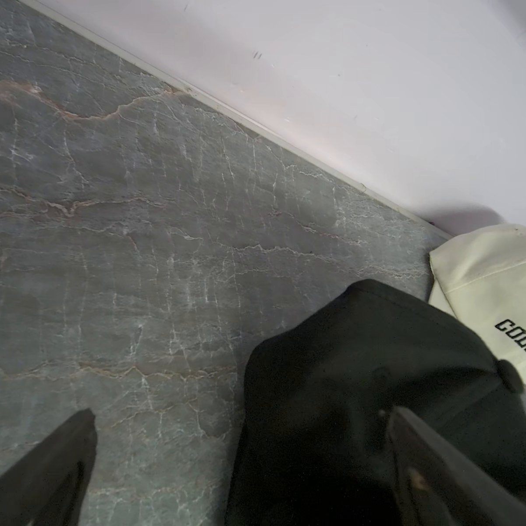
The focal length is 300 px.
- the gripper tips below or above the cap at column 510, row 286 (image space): below
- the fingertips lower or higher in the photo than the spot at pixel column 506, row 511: higher
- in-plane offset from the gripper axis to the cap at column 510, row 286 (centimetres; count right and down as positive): [28.5, 7.3]
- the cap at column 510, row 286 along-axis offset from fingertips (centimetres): 19.8
